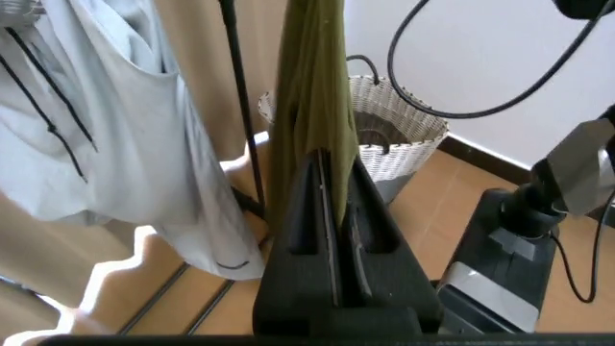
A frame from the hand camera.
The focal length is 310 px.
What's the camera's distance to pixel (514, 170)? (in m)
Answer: About 1.292 m
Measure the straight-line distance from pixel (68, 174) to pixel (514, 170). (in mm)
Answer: About 1489 mm
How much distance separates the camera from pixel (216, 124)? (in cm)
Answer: About 96.8 cm
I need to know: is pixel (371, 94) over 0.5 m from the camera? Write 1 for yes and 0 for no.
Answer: 1
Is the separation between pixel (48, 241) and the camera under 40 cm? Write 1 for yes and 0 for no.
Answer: 0
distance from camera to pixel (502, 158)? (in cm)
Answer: About 129.2 cm
